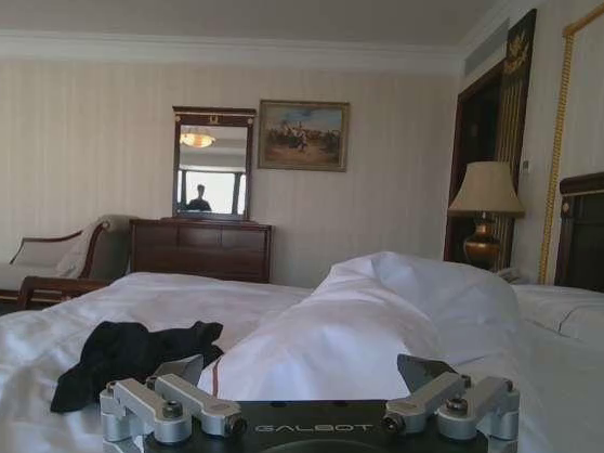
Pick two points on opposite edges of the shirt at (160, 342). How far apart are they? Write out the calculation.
Real size ≈ 28.0 cm
Edges: (60, 376), (220, 323)
Size in the image = √((220 - 60)² + (376 - 323)²) = 169 px
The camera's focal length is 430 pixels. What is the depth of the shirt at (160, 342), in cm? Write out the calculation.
Depth = focal length · real size / size in the image = 430 · 28.0 / 169 = 71.2 cm
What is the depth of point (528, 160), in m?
2.472
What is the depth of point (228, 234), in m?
3.381
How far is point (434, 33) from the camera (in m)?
3.369
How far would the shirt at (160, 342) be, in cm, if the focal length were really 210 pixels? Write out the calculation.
Depth = focal length · real size / size in the image = 210 · 28.0 / 169 = 34.8 cm
